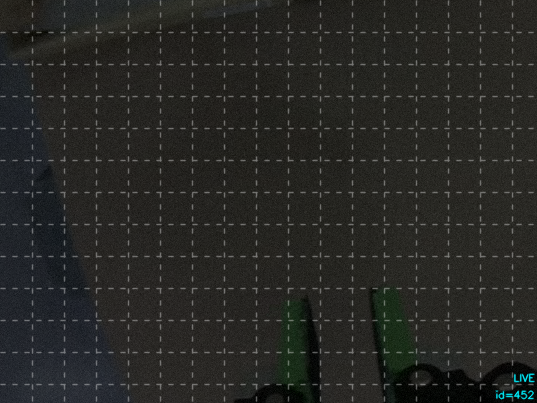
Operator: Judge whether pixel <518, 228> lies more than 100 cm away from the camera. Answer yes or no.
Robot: No.
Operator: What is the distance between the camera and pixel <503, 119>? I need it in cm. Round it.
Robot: 48 cm.
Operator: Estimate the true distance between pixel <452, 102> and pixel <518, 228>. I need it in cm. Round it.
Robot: 15 cm.
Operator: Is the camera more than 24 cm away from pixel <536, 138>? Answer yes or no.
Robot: Yes.
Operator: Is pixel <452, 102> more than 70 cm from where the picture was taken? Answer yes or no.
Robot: No.
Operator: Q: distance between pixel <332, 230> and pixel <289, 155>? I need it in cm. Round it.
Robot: 8 cm.
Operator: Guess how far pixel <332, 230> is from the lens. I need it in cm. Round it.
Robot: 51 cm.
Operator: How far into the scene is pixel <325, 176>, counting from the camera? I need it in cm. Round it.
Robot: 49 cm.
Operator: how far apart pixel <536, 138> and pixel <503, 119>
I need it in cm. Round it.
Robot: 4 cm.
